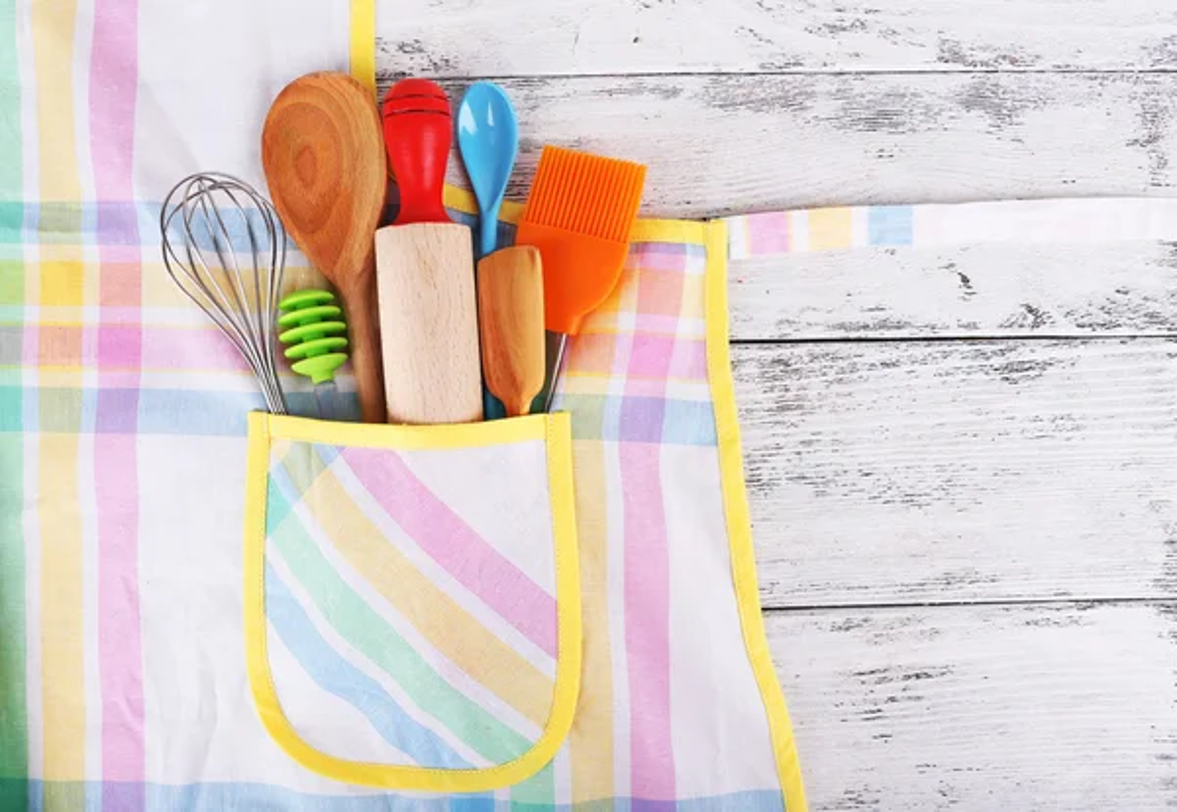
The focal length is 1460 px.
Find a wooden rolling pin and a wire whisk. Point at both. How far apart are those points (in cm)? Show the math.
Wooden rolling pin: pixel (424, 271), depth ≈ 69.0 cm
Wire whisk: pixel (230, 265), depth ≈ 72.9 cm
Gap in the image plane ≈ 10.1 cm
Depth gap = 72.9 - 69.0 = 3.9 cm
Total distance = √(gap in the image plane² + depth gap²) = √(10.1² + 3.9²) = 10.8 cm
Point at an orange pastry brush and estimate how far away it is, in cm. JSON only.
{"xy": [579, 236], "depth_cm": 72.5}
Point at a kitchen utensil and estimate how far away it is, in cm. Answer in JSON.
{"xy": [332, 203], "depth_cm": 71.4}
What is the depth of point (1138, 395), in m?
0.766
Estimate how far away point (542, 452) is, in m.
0.722
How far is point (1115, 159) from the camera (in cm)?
76.6
